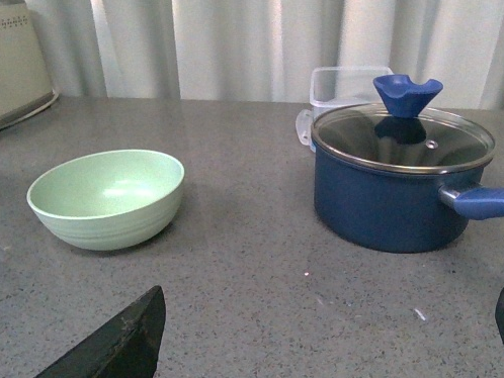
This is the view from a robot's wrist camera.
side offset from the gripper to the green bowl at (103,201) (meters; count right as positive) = -0.203
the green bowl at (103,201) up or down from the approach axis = down
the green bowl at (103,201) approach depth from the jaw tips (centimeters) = 28.9
